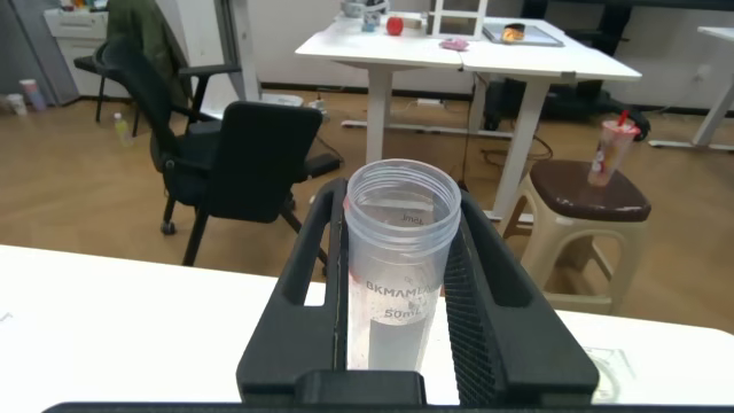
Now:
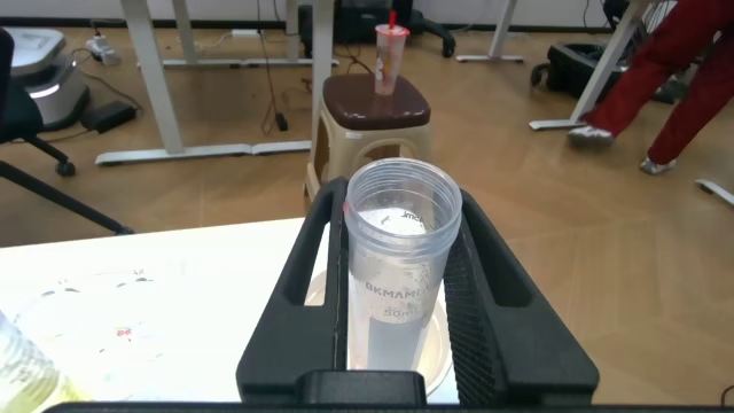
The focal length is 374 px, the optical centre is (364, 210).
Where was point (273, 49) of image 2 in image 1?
[454, 119]
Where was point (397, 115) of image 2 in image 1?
[611, 208]
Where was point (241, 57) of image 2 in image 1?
[425, 124]
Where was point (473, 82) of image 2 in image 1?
[670, 170]
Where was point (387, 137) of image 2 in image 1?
[598, 227]
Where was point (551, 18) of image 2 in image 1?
out of view
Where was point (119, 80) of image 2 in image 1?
[328, 135]
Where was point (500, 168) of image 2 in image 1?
[710, 274]
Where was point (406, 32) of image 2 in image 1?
[636, 130]
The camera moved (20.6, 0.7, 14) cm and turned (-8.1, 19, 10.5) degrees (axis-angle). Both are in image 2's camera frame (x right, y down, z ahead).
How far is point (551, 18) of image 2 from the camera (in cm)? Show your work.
Match in image 1: out of view, so can't triangulate
Depth ≈ 331.4 cm
